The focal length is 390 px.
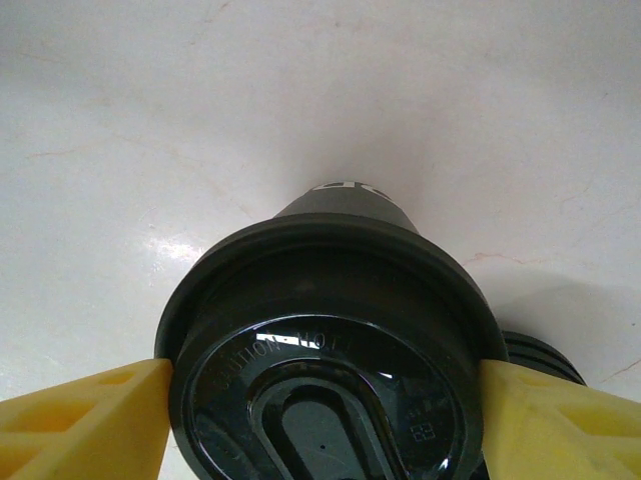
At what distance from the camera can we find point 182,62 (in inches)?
7.04

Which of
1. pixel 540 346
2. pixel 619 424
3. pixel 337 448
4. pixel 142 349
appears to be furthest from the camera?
pixel 142 349

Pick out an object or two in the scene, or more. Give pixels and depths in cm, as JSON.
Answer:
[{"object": "lid", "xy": [331, 340], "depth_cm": 7.9}]

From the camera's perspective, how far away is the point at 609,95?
0.537 feet

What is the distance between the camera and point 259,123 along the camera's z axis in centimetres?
18.4

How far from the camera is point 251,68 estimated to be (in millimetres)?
176

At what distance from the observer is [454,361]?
78mm

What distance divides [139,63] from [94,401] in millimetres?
162

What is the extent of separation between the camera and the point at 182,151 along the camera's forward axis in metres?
0.194

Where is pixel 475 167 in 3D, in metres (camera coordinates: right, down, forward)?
(0.072, -0.033, 0.180)

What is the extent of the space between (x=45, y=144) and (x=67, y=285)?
0.269ft

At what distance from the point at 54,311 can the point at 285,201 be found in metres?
0.163

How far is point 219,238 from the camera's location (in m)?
0.208

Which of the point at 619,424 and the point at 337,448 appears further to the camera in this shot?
the point at 337,448

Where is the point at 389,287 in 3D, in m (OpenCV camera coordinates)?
(0.015, 0.010, 0.083)

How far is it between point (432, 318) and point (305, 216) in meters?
0.035

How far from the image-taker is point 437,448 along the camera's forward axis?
0.284 ft
